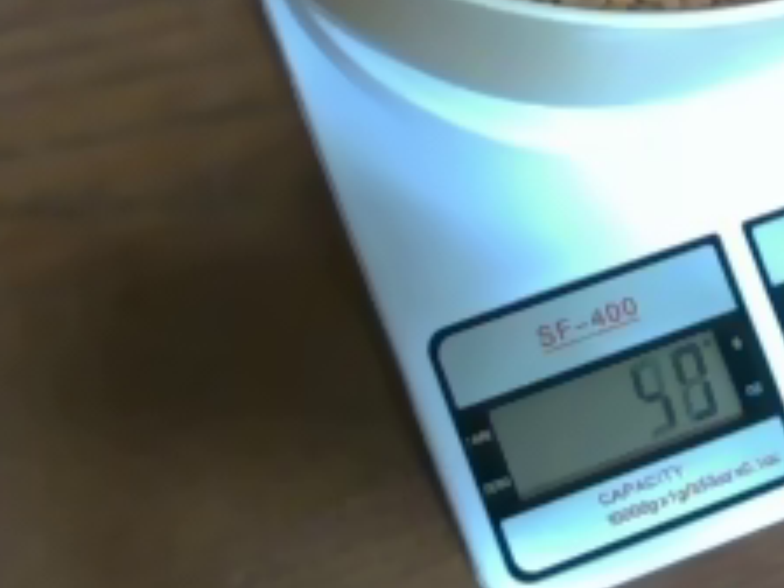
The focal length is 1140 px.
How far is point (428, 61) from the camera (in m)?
0.21
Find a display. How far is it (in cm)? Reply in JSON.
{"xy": [656, 397], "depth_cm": 24.0}
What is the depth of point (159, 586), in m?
0.24
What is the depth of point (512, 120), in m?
0.24
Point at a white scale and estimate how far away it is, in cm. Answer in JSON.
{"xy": [733, 292], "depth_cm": 24.4}
